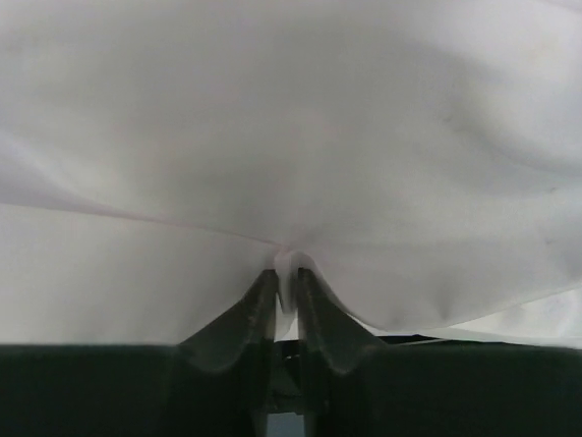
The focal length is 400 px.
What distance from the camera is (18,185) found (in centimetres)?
12.0

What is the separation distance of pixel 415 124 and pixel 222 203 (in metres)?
0.062

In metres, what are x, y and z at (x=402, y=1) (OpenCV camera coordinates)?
(0.023, -0.044, 0.081)

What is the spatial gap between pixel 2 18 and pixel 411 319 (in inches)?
5.92

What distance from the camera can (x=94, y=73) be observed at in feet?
0.314

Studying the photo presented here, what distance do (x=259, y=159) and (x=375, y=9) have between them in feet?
0.158

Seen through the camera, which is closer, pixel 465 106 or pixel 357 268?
pixel 465 106

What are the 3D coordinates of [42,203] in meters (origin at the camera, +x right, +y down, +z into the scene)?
(-0.080, -0.005, 0.127)

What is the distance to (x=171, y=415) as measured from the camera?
43 millimetres

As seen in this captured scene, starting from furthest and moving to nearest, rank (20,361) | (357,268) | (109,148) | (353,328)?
(357,268)
(109,148)
(353,328)
(20,361)

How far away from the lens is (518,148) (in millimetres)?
103

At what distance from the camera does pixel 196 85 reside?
97 mm

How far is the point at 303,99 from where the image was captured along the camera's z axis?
3.94 inches

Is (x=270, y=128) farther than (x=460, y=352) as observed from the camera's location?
Yes

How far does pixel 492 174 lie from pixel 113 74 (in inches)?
4.01

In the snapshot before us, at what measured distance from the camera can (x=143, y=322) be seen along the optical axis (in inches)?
6.70

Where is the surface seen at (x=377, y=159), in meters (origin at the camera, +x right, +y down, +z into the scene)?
(0.024, -0.016, 0.108)

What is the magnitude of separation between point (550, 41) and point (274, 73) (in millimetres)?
60

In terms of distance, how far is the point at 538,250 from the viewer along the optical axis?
4.91 inches

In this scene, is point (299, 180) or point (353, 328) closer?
point (353, 328)

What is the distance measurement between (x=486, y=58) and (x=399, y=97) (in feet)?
0.066

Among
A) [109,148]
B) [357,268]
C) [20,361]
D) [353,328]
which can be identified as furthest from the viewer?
[357,268]

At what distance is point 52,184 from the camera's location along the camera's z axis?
0.394 ft
